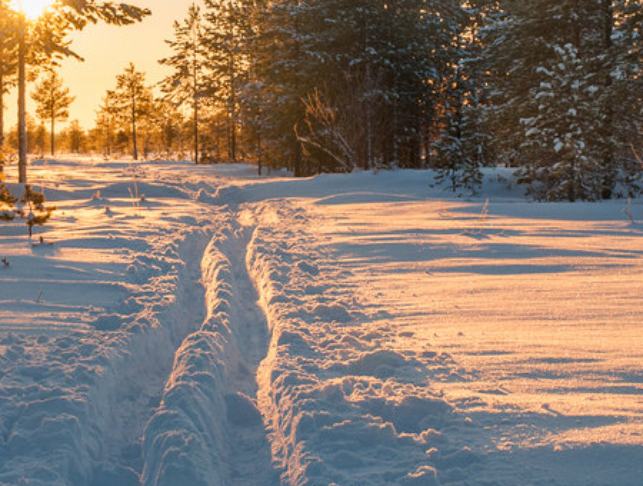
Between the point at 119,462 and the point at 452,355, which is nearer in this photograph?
the point at 119,462

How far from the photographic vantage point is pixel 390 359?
22.2 ft

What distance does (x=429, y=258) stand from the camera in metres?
13.0

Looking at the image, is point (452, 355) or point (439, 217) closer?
point (452, 355)

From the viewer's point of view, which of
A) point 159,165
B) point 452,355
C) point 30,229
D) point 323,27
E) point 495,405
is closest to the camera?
point 495,405

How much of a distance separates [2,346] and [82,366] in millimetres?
1092

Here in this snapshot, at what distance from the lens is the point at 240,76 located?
52.8 m

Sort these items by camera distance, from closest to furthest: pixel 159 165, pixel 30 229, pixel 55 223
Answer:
pixel 30 229, pixel 55 223, pixel 159 165

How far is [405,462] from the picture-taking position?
4.70 m

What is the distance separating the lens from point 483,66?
1214 inches

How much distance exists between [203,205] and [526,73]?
11.7 metres

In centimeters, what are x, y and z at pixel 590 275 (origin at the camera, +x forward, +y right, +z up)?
(1061, 346, -39)

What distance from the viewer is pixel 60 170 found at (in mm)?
40636

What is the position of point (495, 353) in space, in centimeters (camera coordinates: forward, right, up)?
(688, 143, -89)

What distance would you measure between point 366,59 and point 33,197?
22.8 meters

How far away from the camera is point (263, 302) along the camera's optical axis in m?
9.89

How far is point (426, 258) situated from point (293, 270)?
240 cm

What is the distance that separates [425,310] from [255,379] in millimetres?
2713

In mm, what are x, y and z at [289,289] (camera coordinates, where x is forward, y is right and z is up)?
(10277, -396, -551)

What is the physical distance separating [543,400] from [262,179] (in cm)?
3565

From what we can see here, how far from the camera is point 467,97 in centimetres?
3179

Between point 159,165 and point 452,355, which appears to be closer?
point 452,355

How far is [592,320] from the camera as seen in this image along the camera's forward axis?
795cm
